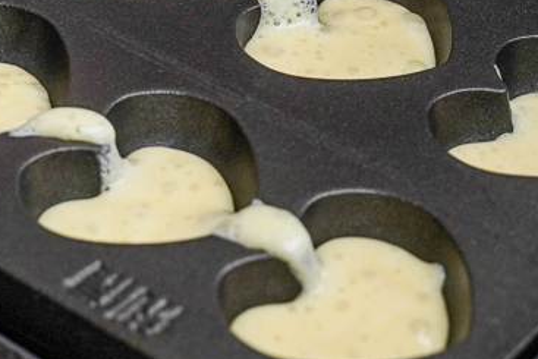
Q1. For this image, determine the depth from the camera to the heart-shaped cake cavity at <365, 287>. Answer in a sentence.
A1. In camera coordinates, the heart-shaped cake cavity at <365, 287> has a depth of 54.4 cm.

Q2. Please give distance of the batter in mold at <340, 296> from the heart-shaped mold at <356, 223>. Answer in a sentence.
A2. The batter in mold at <340, 296> and the heart-shaped mold at <356, 223> are 2.4 cm apart.

